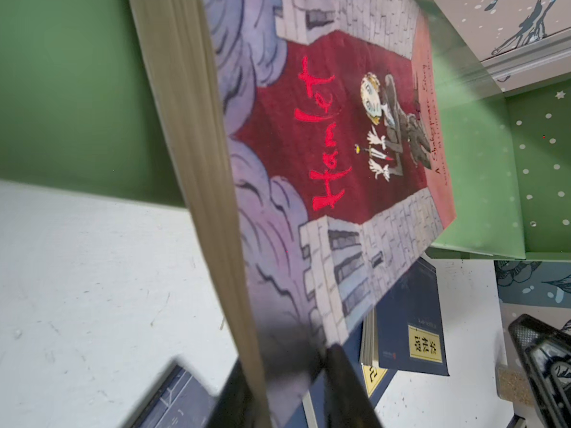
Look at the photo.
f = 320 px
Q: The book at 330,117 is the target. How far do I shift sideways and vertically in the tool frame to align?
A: Right: 1.5 cm, up: 5.1 cm.
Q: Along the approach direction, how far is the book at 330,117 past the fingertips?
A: 5.6 cm.
